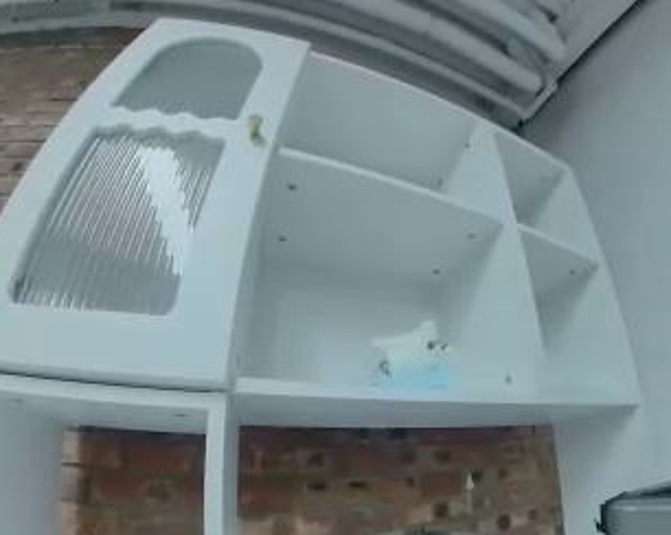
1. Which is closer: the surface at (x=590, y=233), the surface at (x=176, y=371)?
The surface at (x=176, y=371).
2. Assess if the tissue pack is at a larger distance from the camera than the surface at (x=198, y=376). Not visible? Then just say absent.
Yes.
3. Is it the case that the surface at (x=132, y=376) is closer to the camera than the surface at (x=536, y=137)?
Yes.
